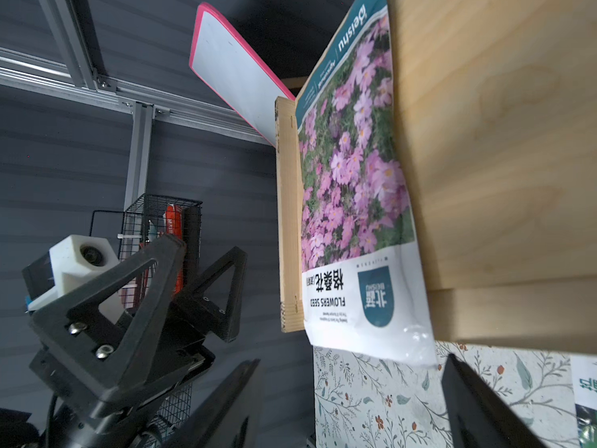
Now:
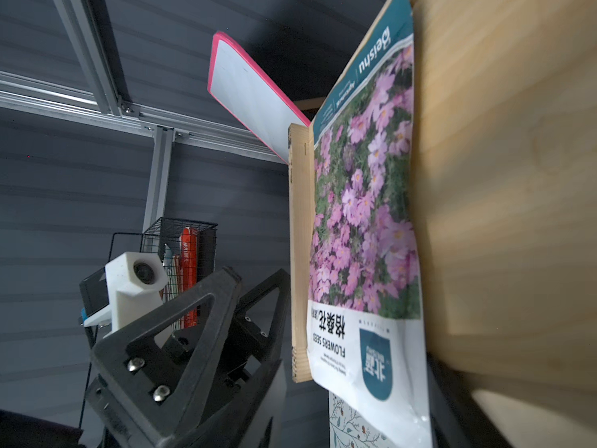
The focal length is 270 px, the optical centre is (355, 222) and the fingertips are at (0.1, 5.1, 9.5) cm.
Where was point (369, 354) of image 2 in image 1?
[369, 290]
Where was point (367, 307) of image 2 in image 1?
[363, 250]
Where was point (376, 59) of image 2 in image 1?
[354, 35]
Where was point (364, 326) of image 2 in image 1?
[362, 268]
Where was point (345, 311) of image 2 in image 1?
[342, 263]
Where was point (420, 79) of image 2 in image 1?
[397, 49]
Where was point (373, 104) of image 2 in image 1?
[356, 70]
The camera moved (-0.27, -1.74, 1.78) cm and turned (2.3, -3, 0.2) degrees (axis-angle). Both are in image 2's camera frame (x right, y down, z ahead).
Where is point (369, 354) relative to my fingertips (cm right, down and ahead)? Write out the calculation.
Same point in image 1: (369, 290)
Lens distortion: small
Corrected for the turn = (369, 290) rotated by (-2.3, 3, -0.2) degrees = (384, 302)
Parallax in y = 302 − 354 = -52 px
Pixels from centre = 302 − 222 = 80 px
Depth = (focal length × move down − pixels from centre × move ahead) ÷ parallax = (270 × (-1.74) − 80 × 1.78) ÷ (-52) = (-469.8 − 142.4) ÷ (-52) = -612.2 ÷ (-52) = 11.8 cm
Right of the camera ≈ 0.6 cm
Down from the camera ≈ 5.4 cm
Offset = (right, down, depth) − fingertips = (0.6, 5.4, 11.8) − (0.1, 5.1, 9.5) = (0.5, 0.3, 2.3) cm
Between the fingers? no
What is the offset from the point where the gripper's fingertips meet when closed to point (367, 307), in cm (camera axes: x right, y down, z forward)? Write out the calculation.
Same point in image 1: (363, 250)
Lens distortion: small, but non-square pixels can throw off triangulation
Depth ≈ 12.0 cm
Right of the camera ≈ 0.5 cm
Down from the camera ≈ 3.5 cm
Offset = (right, down, depth) − fingertips = (0.5, 3.5, 12.0) − (0.1, 5.1, 9.5) = (0.4, -1.6, 2.5) cm
Between the fingers? no
